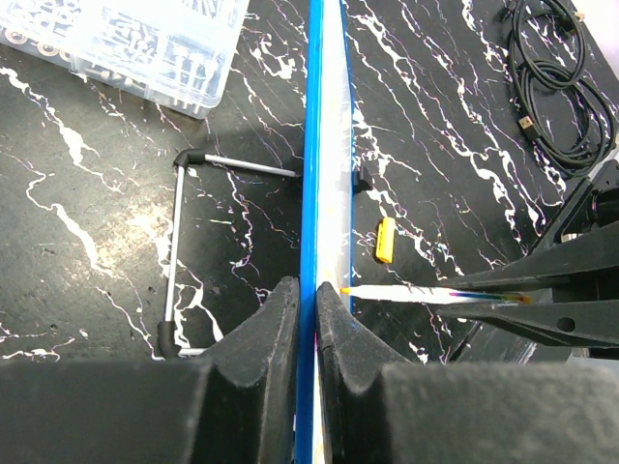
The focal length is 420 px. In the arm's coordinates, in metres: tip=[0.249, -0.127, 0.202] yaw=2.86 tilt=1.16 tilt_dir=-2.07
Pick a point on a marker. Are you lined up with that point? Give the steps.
Marker: pixel (403, 294)
Where the gripper would land if it went straight down: (195, 309)
Gap right in the image ≈ 0.105 m
Gap up in the image ≈ 0.007 m
Image right, in the arm's axes = (cos(yaw), sin(yaw)) = (cos(2.86), sin(2.86)) = (-0.961, 0.278)
Image up, in the arm's axes = (-sin(yaw), cos(yaw)) = (-0.278, -0.961)
Move = gap right * image right + gap up * image up = 0.105 * (-0.961, 0.278) + 0.007 * (-0.278, -0.961) = (-0.103, 0.022) m
New position = tip + move = (0.249, -0.127) + (-0.103, 0.022) = (0.146, -0.105) m
Length of the move = sqrt((-0.103)^2 + 0.022^2) = 0.105 m
Lined up (within 0.02 m)? 0.105 >= 0.02, so no
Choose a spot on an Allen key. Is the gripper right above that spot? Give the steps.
Allen key: pixel (191, 157)
Where the gripper would land if it went straight down: (195, 309)
Gap right in the image ≈ -0.012 m
Gap up in the image ≈ 0.118 m
Image right, in the arm's axes = (cos(yaw), sin(yaw)) = (cos(2.86), sin(2.86)) = (-0.961, 0.278)
Image up, in the arm's axes = (-sin(yaw), cos(yaw)) = (-0.278, -0.961)
Move = gap right * image right + gap up * image up = -0.012 * (-0.961, 0.278) + 0.118 * (-0.278, -0.961) = (-0.021, -0.117) m
New position = tip + move = (0.249, -0.127) + (-0.021, -0.117) = (0.228, -0.244) m
Length of the move = sqrt((-0.021)^2 + (-0.117)^2) = 0.119 m
Lined up (within 0.02 m)? 0.119 >= 0.02, so no
